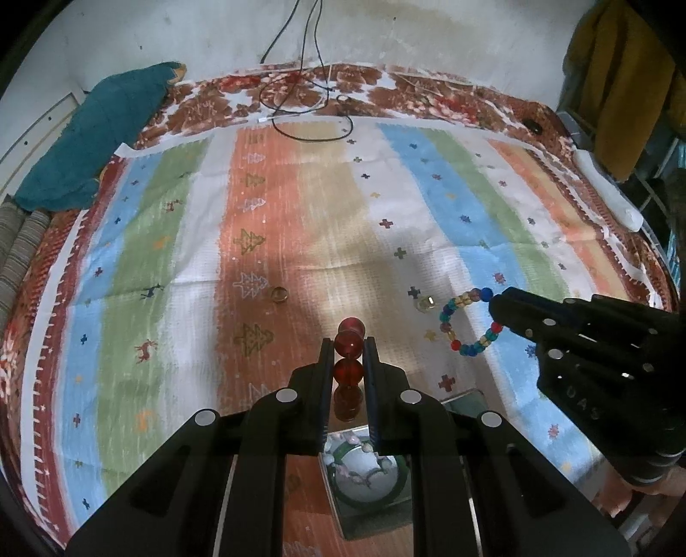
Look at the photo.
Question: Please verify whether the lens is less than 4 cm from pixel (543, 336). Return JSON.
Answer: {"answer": false}

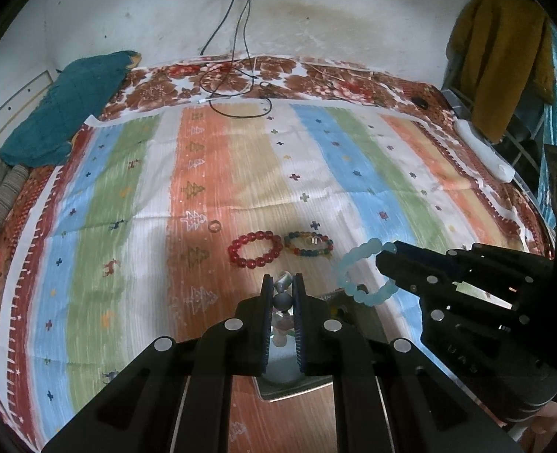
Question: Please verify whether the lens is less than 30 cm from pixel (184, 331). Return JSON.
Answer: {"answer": true}

